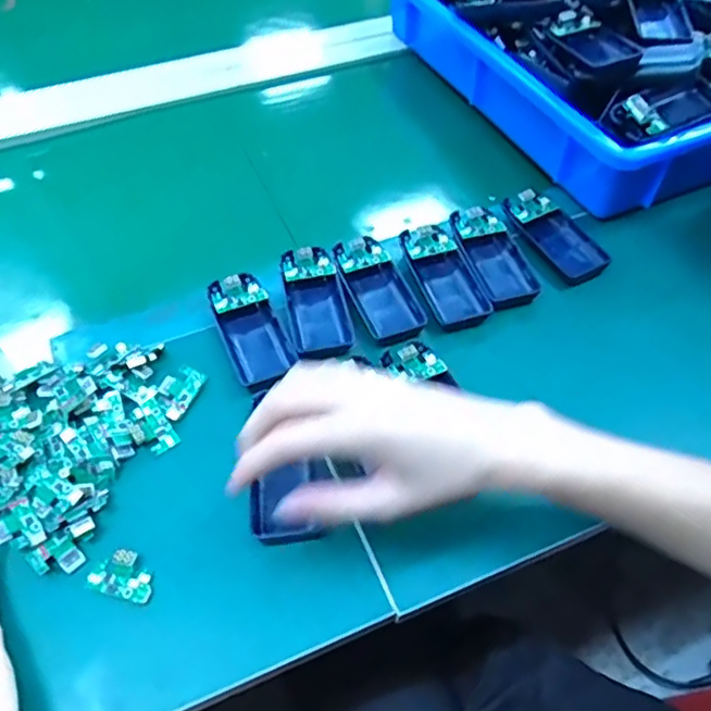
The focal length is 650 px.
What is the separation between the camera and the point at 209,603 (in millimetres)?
391

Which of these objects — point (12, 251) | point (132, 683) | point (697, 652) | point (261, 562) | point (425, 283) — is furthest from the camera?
point (697, 652)

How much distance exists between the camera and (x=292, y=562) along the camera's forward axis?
407 millimetres

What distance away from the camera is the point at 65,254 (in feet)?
2.17

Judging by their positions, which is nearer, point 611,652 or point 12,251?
point 12,251

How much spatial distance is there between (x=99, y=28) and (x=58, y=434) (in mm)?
831

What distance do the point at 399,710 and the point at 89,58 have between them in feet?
3.40

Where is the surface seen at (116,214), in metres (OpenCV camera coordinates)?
(-0.248, -0.146, 0.672)

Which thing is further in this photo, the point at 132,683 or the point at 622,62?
the point at 622,62

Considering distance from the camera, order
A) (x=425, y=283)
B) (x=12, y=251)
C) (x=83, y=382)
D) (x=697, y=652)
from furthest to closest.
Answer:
(x=697, y=652), (x=12, y=251), (x=425, y=283), (x=83, y=382)

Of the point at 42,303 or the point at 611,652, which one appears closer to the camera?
the point at 42,303

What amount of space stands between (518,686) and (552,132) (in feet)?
1.50

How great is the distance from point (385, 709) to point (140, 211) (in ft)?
1.70

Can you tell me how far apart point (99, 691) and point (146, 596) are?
0.05 meters

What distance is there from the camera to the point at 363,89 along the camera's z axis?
751 millimetres

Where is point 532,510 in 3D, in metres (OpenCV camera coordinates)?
(0.113, 0.099, 0.412)

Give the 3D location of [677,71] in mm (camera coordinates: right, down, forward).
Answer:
(260, -229, 521)

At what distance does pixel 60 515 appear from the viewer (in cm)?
40.1

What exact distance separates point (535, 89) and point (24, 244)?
51.7 cm

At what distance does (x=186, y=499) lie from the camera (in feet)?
1.38

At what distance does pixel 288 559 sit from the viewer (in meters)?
0.41

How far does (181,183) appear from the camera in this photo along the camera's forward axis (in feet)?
2.19

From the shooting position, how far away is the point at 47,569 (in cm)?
38.5
